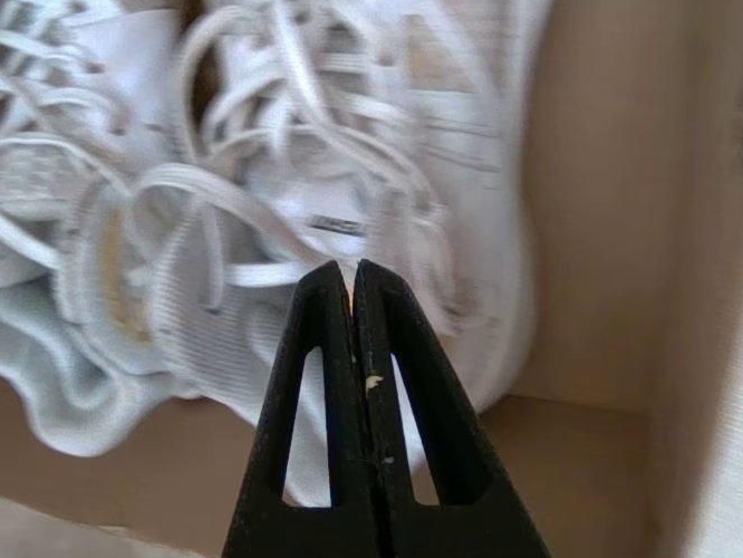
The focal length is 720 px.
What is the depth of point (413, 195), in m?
0.207
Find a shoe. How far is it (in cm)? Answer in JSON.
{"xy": [378, 1], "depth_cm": 20.8}
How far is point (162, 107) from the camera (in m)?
0.236
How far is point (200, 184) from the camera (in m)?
0.201
